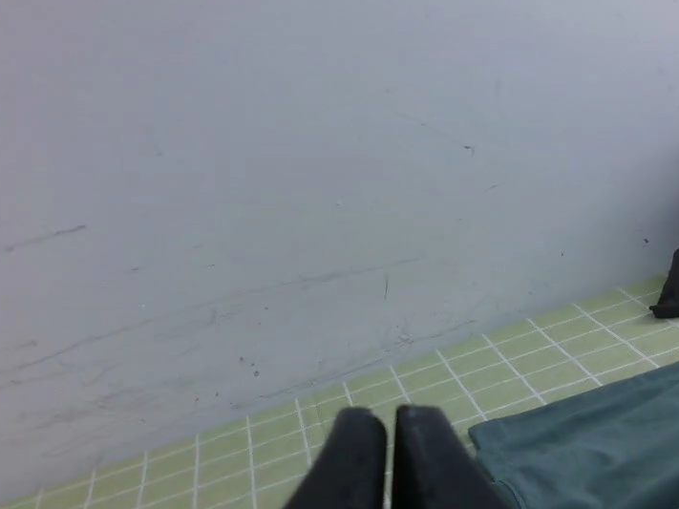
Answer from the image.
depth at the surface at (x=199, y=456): 770 millimetres.
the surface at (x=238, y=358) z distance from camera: 805 millimetres.
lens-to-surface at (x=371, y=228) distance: 788 millimetres.
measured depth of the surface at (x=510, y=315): 842 millimetres.
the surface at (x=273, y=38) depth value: 715 millimetres.
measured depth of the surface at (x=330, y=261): 791 millimetres.
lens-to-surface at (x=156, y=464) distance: 783 millimetres.
